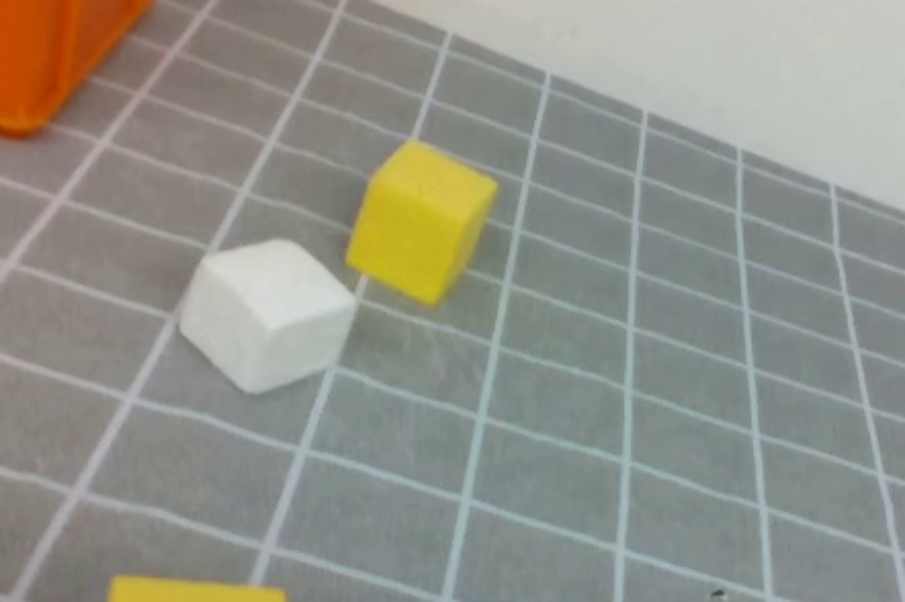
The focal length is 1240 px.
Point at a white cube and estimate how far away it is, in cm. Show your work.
Position in the image: (267, 310)
Edge pixels: (208, 257), (323, 367)
Apparent size = √((323 - 208)² + (367 - 257)²) = 159 px
Real size ≈ 4.7 cm
Depth = focal length × real size / apparent size = 1240 × 4.7 / 159 = 36.7 cm
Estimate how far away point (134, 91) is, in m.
0.458
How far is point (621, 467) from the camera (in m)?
0.402
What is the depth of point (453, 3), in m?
0.597
